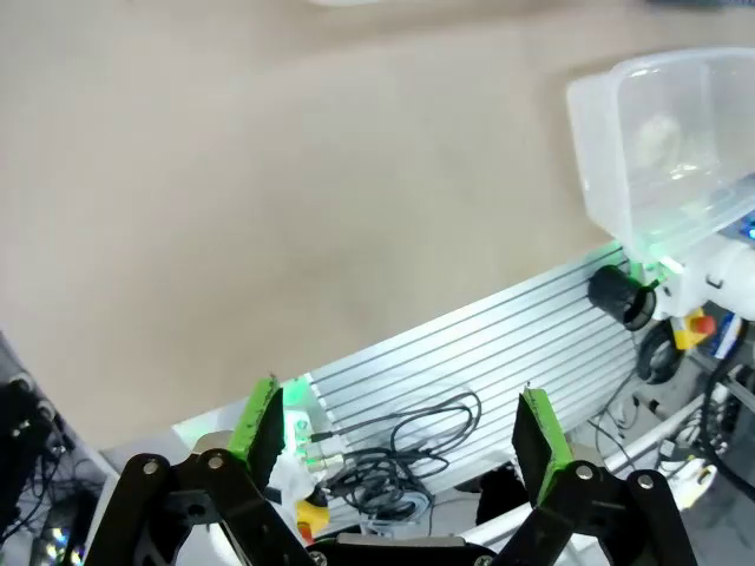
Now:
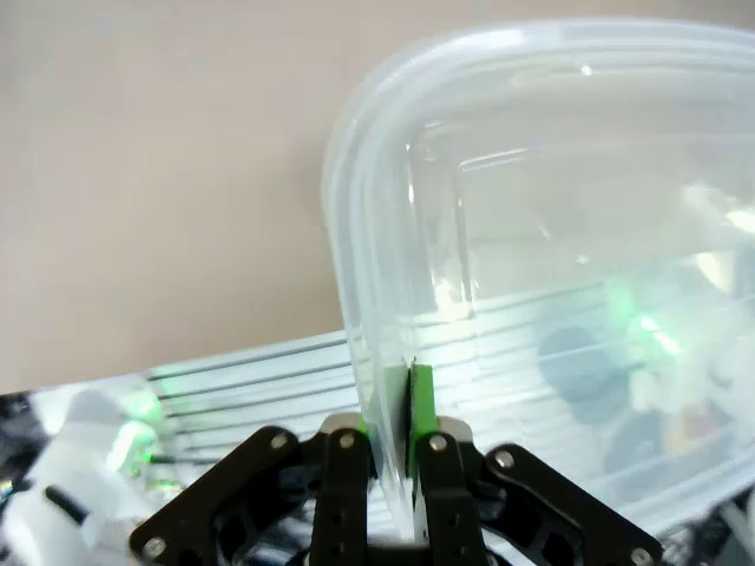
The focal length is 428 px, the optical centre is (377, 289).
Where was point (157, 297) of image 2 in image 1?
[378, 290]
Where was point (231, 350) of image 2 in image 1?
[432, 317]
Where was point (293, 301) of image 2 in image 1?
[475, 273]
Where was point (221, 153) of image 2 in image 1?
[428, 181]
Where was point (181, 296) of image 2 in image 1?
[397, 285]
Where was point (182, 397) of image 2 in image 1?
[328, 379]
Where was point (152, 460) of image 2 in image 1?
[312, 439]
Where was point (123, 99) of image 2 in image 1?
[345, 145]
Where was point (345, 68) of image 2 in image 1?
[501, 120]
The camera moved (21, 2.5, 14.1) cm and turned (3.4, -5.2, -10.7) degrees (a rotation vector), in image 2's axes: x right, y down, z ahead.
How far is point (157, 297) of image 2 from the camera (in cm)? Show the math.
Match in image 1: (378, 290)
Lens distortion: too large to triangulate
Depth by eye ≈ 30.4 cm
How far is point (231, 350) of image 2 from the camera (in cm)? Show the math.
Match in image 1: (432, 317)
Lens distortion: small
Corrected for the turn = (432, 317) rotated by (-3.4, 5.2, 10.7) degrees = (464, 357)
Parallax in x = 464 - 231 = 233 px
Pixels from centre = 464 - 377 = 87 px
Depth = (focal length × move right - pixels from centre × move ahead) / parallax = (428 × 21 - 87 × 14.1) / 233 = (8988 - 1226.7) / 233 = 7761.3 / 233 = 33.3 cm
